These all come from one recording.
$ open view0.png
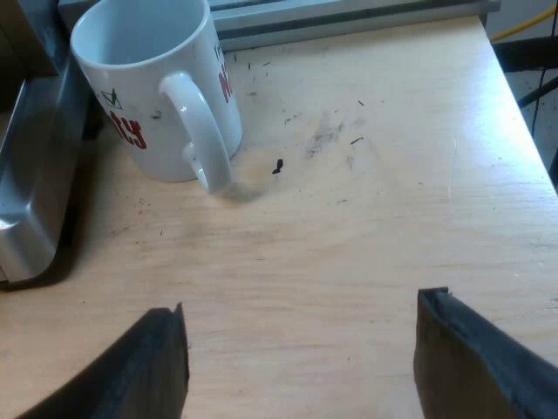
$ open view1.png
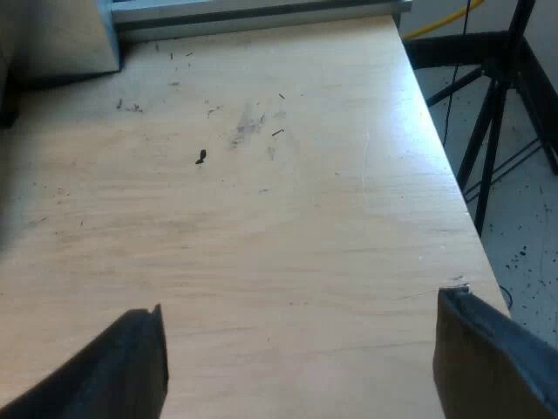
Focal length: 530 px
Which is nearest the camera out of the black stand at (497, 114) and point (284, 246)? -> Point (284, 246)
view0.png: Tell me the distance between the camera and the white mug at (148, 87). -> 0.295 m
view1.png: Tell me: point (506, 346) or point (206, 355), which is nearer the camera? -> Point (506, 346)
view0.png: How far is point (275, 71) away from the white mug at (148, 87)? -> 0.146 m
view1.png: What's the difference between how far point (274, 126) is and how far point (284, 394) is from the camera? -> 0.111 m
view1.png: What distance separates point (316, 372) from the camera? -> 0.275 m
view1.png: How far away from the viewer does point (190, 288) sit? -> 0.306 m
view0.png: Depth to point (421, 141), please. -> 0.354 m
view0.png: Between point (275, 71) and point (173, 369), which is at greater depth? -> Point (275, 71)
